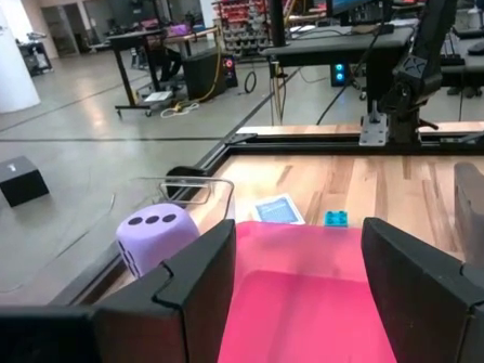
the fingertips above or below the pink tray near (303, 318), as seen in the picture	above
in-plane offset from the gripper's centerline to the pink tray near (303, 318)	2.5 centimetres right; 21.3 centimetres down
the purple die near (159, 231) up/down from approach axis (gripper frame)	14.5 centimetres down
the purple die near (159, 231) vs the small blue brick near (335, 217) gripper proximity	the purple die
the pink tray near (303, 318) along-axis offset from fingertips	19.5 centimetres
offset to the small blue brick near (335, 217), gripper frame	7.9 centimetres right; 16.9 centimetres down; 33.7 centimetres forward
